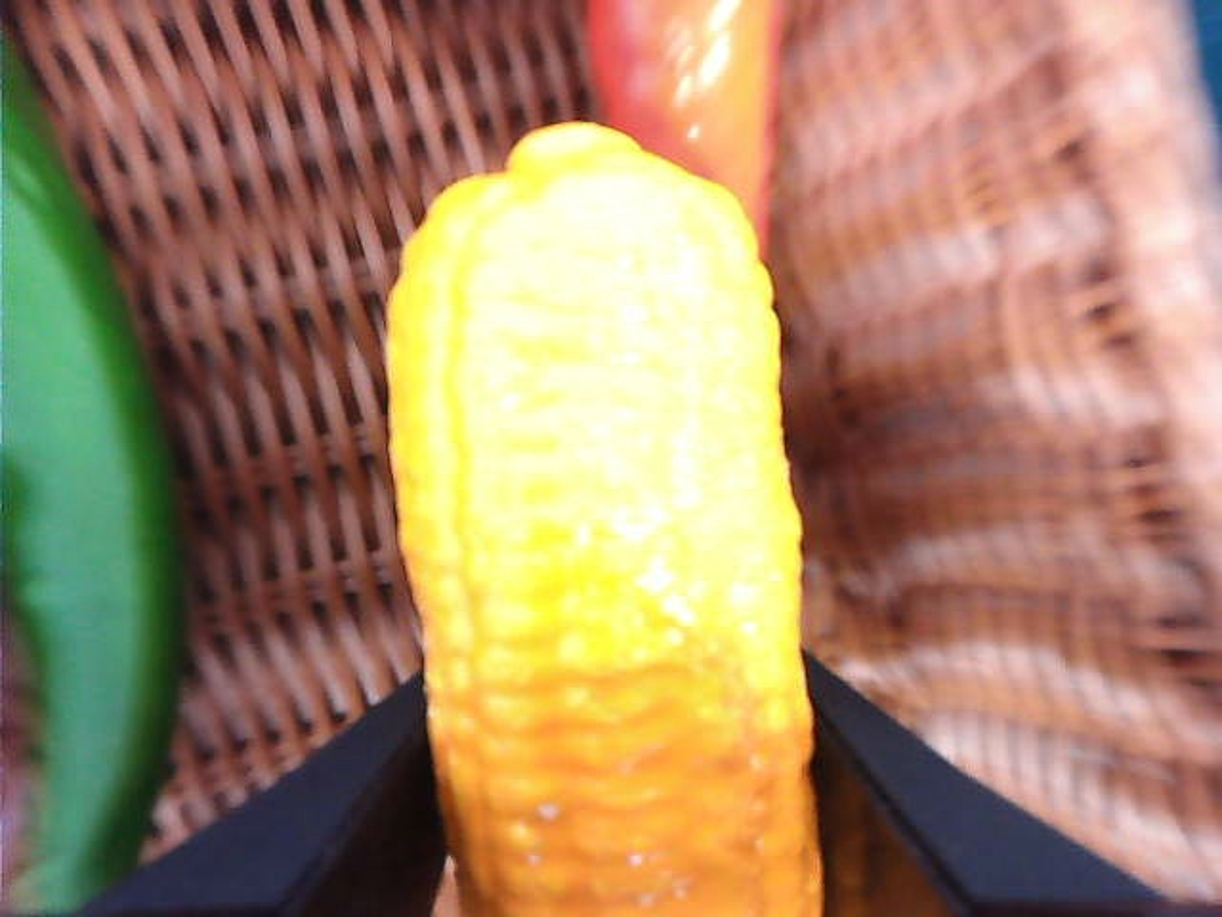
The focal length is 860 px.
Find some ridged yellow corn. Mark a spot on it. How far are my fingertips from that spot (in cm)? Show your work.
Where the fingertips would meet: pixel (632, 667), depth ≈ 12.3 cm
Ridged yellow corn: pixel (602, 537), depth ≈ 7.9 cm
Ahead = object depth − fingertip depth = 7.9 − 12.3 = -4.4 cm
Right of the fingertips ≈ -0.3 cm
Down from the fingertips ≈ -2.2 cm
Straight-line distance = √(ahead² + right² + down²) = √((-4.4)² + (-0.3)² + (-2.2)²) = 4.9 cm
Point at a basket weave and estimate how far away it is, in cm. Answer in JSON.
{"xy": [270, 287], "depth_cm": 13.4}
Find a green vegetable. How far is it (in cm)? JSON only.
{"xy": [77, 575], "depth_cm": 11.7}
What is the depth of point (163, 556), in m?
0.124
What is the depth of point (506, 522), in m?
0.079
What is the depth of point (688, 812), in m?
0.080
